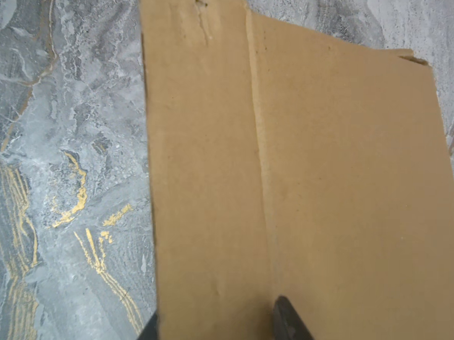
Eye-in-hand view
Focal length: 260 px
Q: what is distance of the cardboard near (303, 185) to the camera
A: Around 11.1 cm.
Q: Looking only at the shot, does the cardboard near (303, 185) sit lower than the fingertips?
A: No.
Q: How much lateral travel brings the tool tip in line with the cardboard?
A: Should be 3.6 cm right.
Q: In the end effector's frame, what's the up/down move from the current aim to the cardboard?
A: Around 3.0 cm up, I think.
